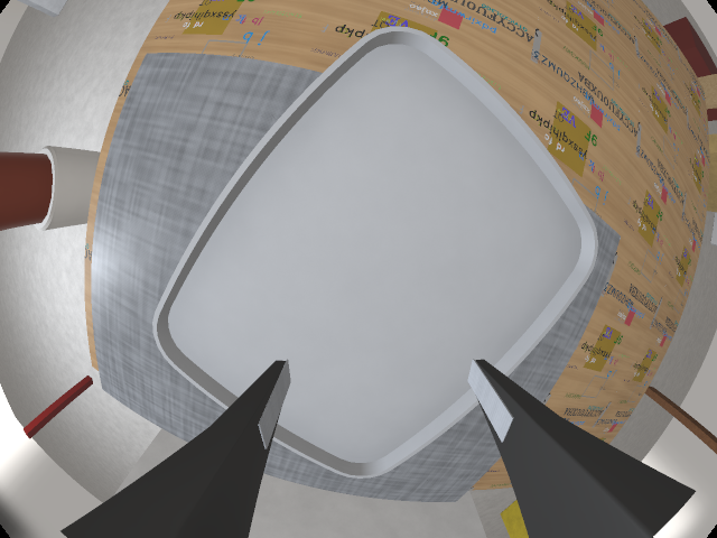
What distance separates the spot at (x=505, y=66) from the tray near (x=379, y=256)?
Straight line: 7.0 inches.

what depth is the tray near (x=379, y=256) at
About 6.8 inches from the camera.

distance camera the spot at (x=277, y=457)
Roughly 8.5 inches from the viewpoint.

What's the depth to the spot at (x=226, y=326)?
The depth is 7.1 inches.

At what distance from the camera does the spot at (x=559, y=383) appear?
It's 8.2 inches away.

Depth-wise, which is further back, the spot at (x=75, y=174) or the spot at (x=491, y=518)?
Probably the spot at (x=491, y=518).

